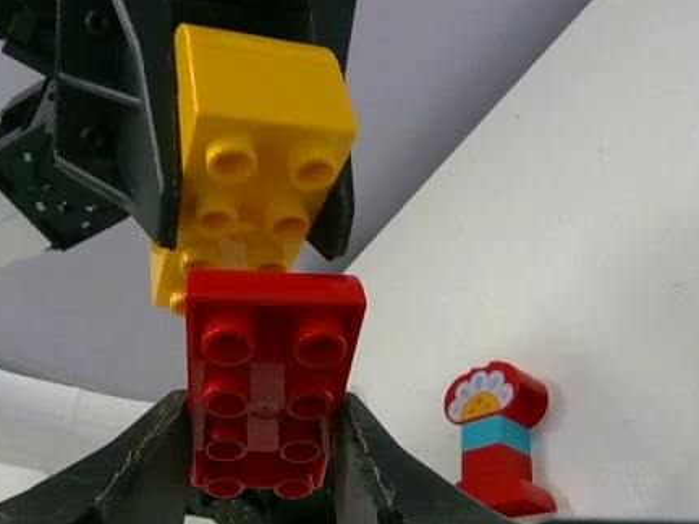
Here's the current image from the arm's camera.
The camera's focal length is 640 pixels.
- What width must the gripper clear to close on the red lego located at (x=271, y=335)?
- Best guess: 3.1 centimeters.
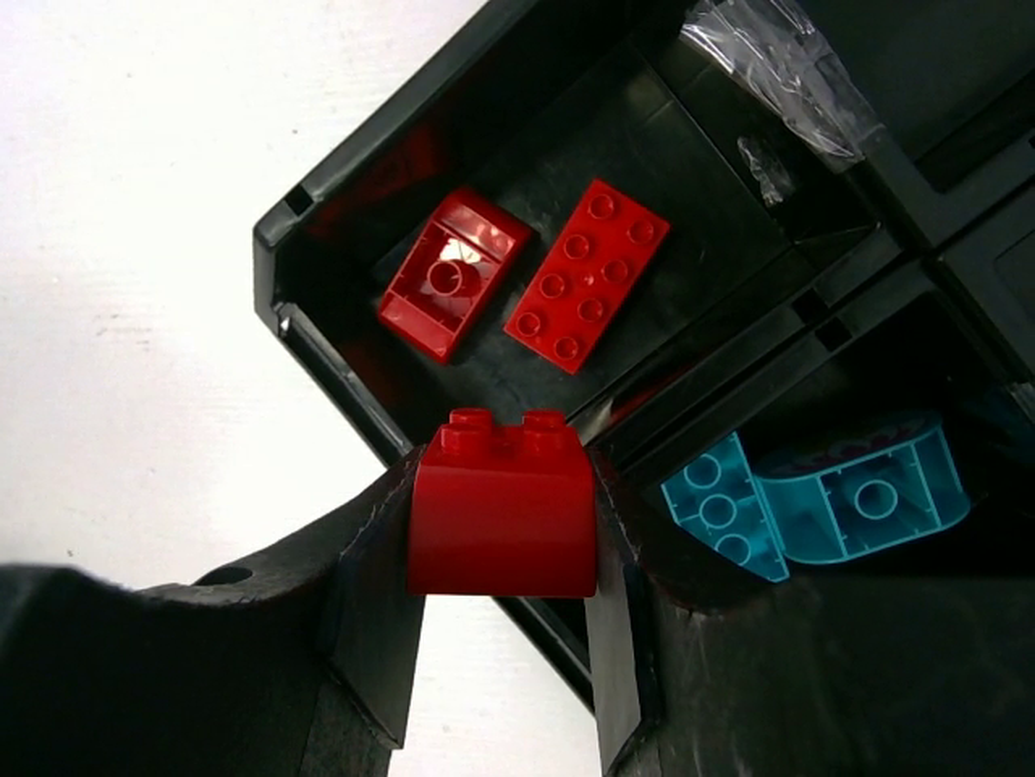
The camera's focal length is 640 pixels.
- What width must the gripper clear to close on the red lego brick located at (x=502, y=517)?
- Best guess: 3.2 centimeters.
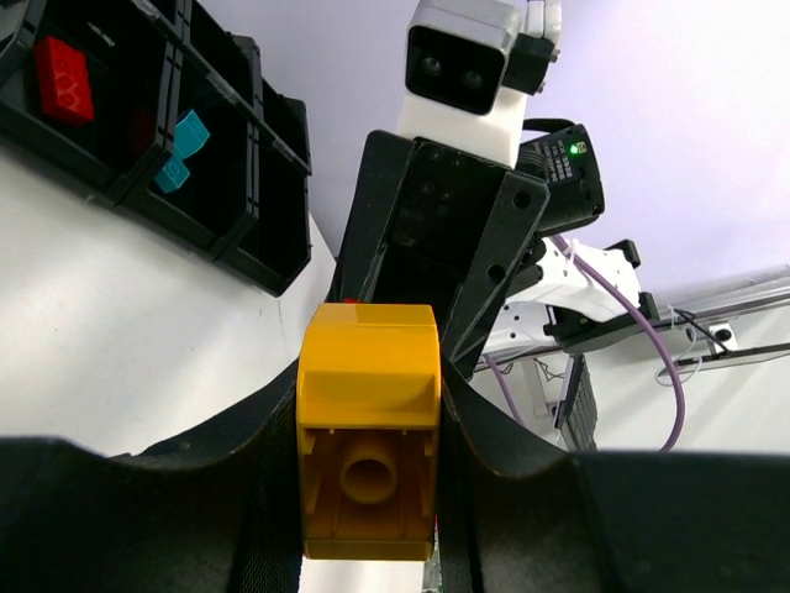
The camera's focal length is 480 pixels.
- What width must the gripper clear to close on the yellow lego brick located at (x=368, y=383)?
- Best guess: 3.0 centimeters.
